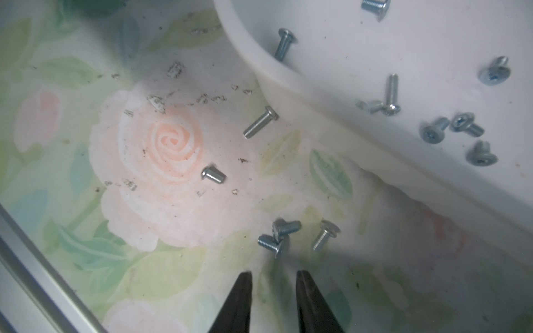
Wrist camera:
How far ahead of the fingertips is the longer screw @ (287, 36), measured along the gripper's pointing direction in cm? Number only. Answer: 8.7
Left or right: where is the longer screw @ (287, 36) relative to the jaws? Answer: right
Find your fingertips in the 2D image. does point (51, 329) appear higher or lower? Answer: lower
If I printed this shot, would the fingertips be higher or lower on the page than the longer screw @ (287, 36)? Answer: lower
